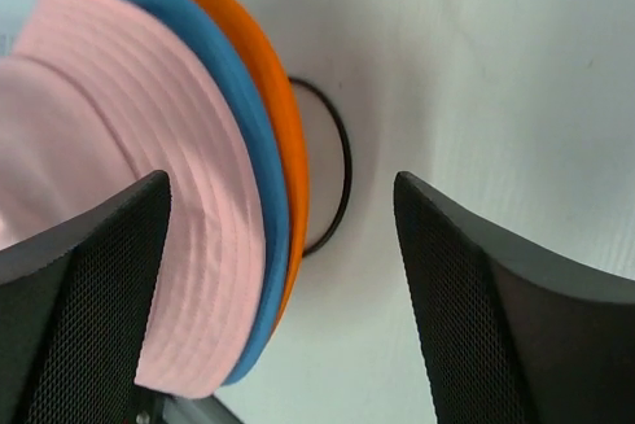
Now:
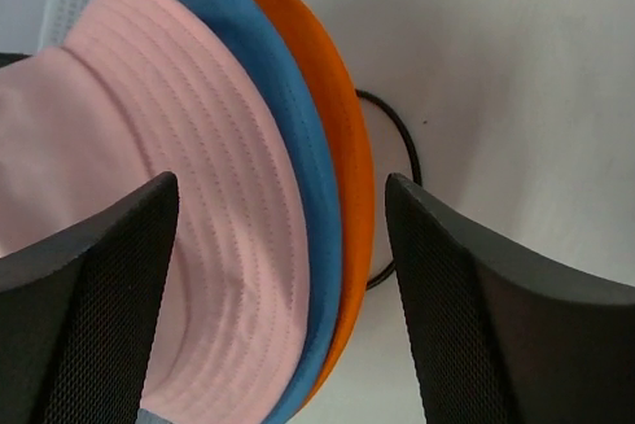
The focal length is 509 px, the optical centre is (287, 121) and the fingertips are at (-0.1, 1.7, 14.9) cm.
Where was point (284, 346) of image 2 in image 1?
[249, 263]
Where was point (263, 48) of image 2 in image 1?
[195, 26]
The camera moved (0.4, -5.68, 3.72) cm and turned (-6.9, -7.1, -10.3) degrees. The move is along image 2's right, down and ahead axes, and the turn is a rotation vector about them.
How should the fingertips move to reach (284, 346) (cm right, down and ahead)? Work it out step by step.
Same point in image 1: (249, 263)
Lens distortion: small
Corrected for the turn = (249, 263) rotated by (6.9, 7.1, 10.3) degrees = (293, 195)
Parallax in y = 195 - 346 = -151 px
Pixels from centre = 195 - 121 = 74 px
Depth = (focal length * move down - pixels from centre * move ahead) / parallax = (509 * (-5.68) - 74 * 3.72) / (-151) = (-2891.12 - 275.28) / (-151) = -3166.4 / (-151) = 21.0 cm
Right of the camera = (x - centre x) * depth / focal length = (284 - 287) * 21.0 / 509 = -0.1 cm
Down from the camera = (y - centre y) * depth / focal length = (346 - 121) * 21.0 / 509 = 9.3 cm
From the fingertips = (right, down, depth) - fingertips = (-0.1, 9.3, 21.0) - (-0.1, 1.7, 14.9) = (0.0, 7.6, 6.1) cm
Between the fingers? no
